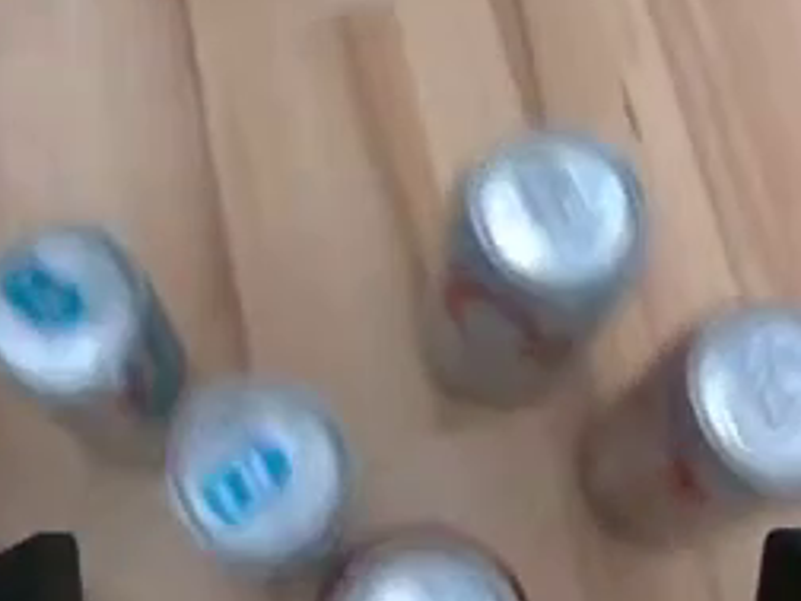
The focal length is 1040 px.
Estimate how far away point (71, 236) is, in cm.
30.0
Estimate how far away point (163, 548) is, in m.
0.409
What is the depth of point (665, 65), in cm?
46.1
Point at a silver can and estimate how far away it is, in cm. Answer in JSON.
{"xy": [551, 205], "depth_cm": 31.3}
